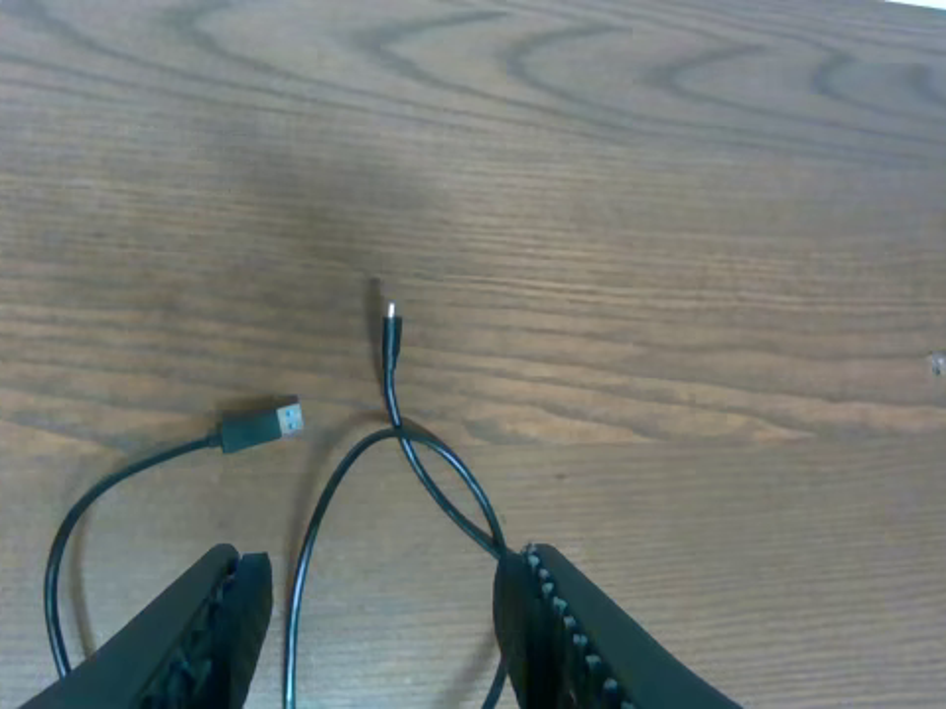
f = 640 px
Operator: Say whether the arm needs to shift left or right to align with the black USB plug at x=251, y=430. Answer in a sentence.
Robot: Relative to my fingers, the black USB plug at x=251, y=430 is on my left.
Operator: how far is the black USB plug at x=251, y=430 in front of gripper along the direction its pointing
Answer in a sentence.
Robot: Ignoring sideways offset, the black USB plug at x=251, y=430 is ahead of the fingertips along the approach axis by 18.0 centimetres.
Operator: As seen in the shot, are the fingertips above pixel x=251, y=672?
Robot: Yes.
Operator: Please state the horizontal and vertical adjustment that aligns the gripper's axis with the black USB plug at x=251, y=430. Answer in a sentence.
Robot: The in-plane displacement from the gripper axis to the black USB plug at x=251, y=430 amounts to 6.2 centimetres to the left and 9.0 centimetres down.
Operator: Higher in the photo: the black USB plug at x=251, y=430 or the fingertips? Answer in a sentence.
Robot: In the photo, the black USB plug at x=251, y=430 appears higher than the fingertips.
